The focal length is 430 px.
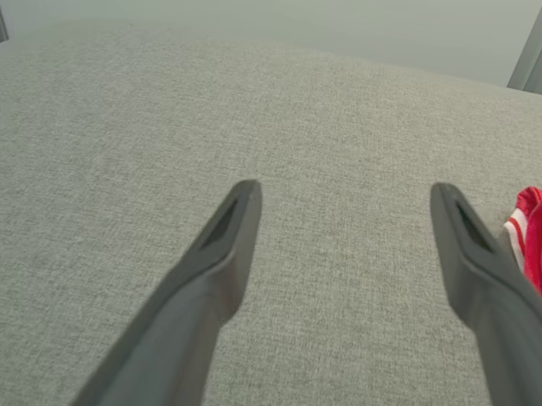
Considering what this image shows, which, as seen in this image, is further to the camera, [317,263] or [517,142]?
[517,142]

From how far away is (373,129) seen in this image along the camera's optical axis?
12.18 inches

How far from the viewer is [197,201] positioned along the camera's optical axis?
24.4cm

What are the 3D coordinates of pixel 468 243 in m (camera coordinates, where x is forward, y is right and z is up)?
(0.079, 0.038, -0.008)

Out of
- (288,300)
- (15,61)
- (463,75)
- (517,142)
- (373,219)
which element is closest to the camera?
(288,300)

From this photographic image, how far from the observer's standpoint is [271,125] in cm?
30.3

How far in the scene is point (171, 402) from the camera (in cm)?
6.6

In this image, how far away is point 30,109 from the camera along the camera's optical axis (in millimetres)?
307

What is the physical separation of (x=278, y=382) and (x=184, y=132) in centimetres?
17.6

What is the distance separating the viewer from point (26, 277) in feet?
0.68

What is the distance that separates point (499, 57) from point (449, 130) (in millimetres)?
477

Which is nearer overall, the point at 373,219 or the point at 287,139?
the point at 373,219

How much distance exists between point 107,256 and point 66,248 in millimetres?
21

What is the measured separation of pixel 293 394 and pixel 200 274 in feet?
0.38

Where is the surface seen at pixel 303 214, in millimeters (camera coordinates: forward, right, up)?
(241, 19, -6)

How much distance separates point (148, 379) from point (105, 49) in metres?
0.39

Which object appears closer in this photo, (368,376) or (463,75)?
(368,376)

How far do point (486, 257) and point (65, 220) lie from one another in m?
0.21

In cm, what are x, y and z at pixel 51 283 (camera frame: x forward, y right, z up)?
(20.4, -9.8, -3.6)

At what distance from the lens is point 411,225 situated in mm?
237

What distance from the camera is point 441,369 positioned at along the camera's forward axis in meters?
0.18

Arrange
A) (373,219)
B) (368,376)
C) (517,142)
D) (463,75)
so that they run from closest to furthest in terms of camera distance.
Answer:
(368,376)
(373,219)
(517,142)
(463,75)

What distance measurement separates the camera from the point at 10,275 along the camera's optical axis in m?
0.21
